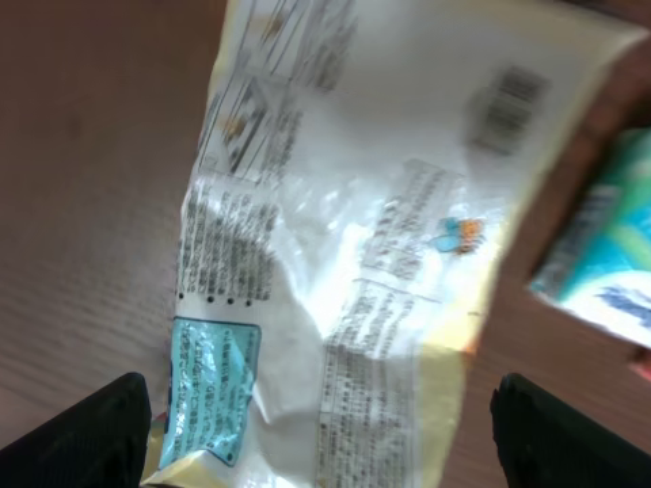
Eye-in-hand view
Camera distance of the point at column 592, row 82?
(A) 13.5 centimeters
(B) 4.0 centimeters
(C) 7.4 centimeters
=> A
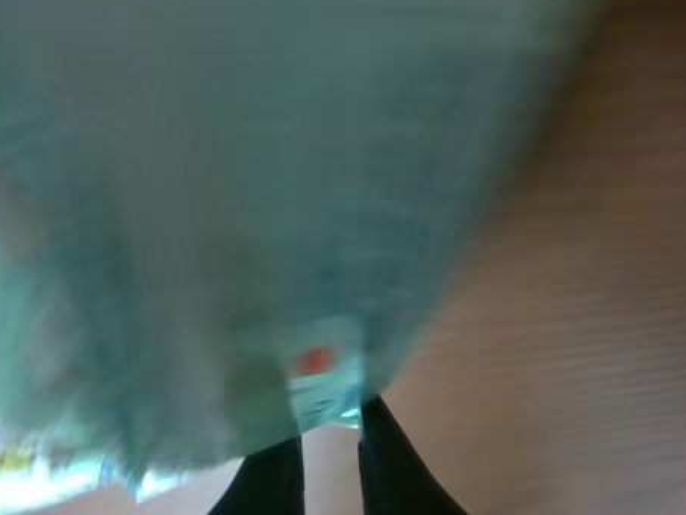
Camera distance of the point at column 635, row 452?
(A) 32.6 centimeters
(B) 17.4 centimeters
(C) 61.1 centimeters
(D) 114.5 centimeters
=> B
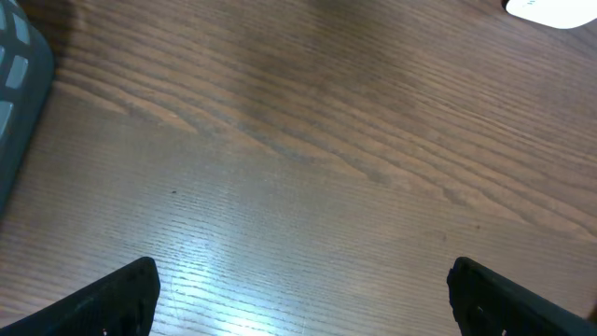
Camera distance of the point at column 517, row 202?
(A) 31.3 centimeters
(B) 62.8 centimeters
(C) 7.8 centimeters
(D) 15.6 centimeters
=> A
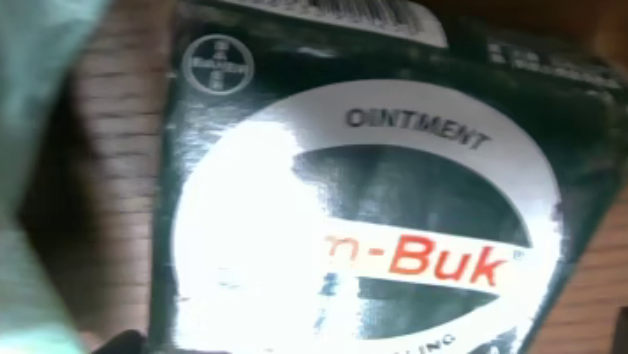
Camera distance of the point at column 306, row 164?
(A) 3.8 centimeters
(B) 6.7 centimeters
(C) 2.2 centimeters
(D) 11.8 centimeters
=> B
